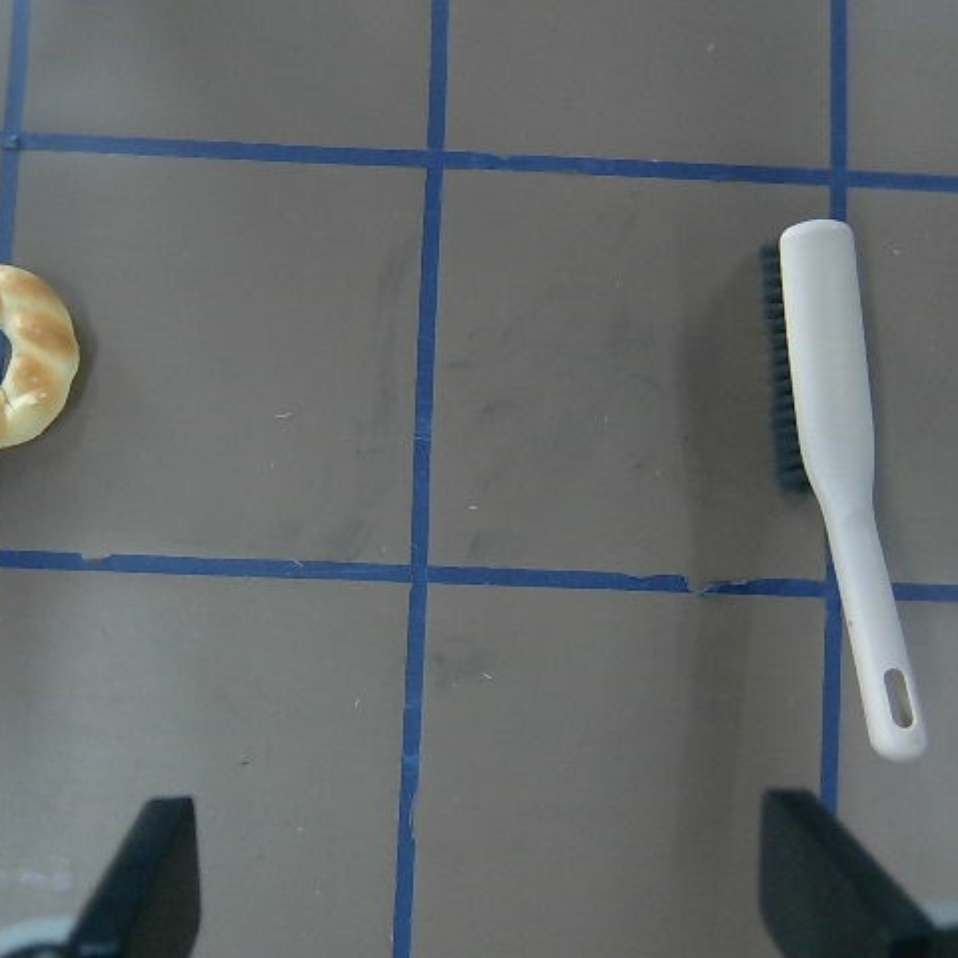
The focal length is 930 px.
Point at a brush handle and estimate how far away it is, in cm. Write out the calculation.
Location: (815, 250)
Endpoints: (808, 221), (886, 757)
Size in pixels = sqrt((886 - 808)^2 + (757 - 221)^2) = 542 px
Actual size: about 27.4 cm
Distance from the camera = focal length * actual size / size in pixels = 930 * 27.4 / 542 = 47.0 cm
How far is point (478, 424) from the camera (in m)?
0.529
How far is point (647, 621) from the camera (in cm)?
52.7
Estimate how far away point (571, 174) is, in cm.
53.6
